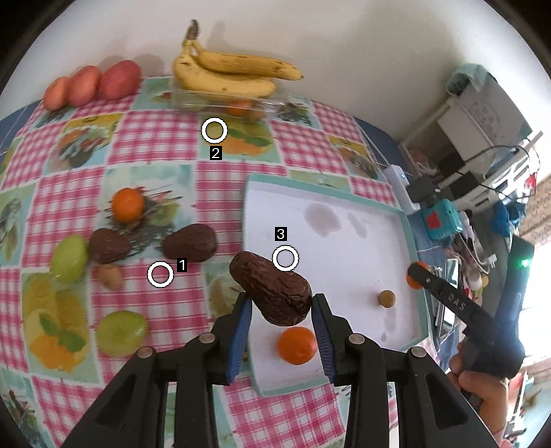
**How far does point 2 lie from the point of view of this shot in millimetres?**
It's 264 mm away.

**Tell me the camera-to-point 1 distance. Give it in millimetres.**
Somewhere near 180 mm.

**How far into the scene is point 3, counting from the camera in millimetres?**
237 mm, roughly.

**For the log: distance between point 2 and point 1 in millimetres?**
About 210 mm, straight-line.

